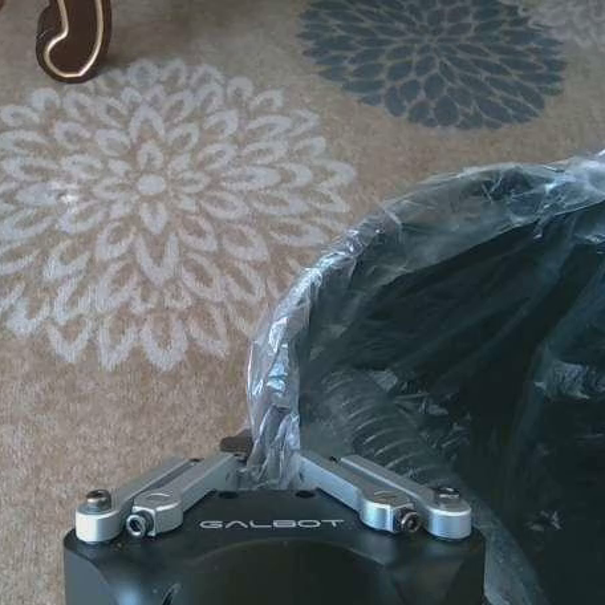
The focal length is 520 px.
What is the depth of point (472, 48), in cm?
73.6
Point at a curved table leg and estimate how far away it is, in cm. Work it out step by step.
Position in the image: (73, 32)
Endpoints: (36, 41), (109, 41)
Size in pixels = 109 - 36 = 73 px
Actual size ≈ 8.6 cm
Depth = focal length × actual size / size in pixels = 520 × 8.6 / 73 = 61.3 cm
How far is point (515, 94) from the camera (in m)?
0.687
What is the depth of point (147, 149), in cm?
59.9
